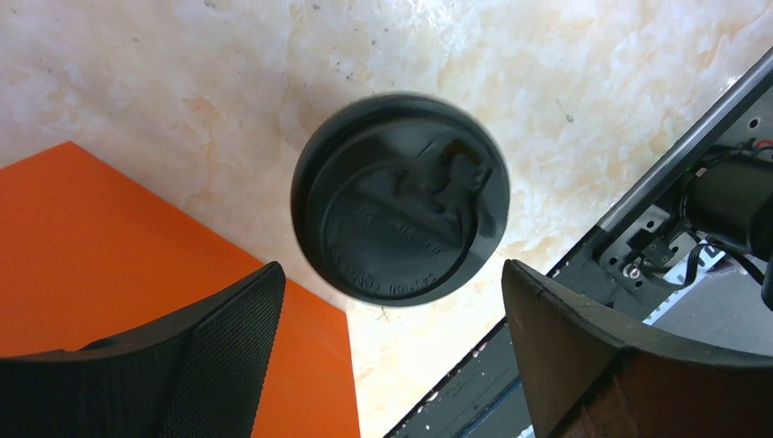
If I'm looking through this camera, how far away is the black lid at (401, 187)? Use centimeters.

~13.8 centimetres.

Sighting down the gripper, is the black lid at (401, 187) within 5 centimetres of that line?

Yes.

